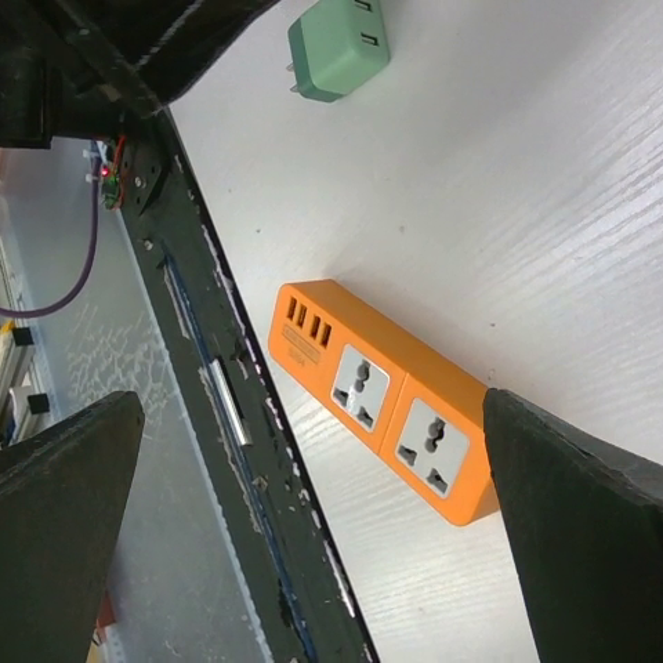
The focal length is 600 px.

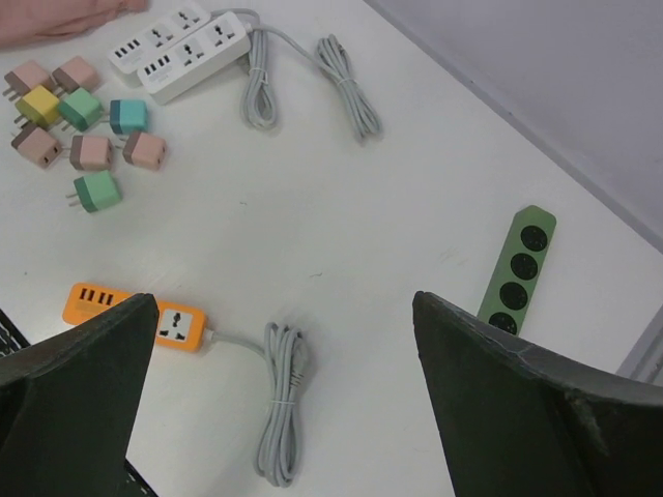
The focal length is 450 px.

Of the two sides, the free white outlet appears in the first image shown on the right.
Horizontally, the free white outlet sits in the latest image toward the left.
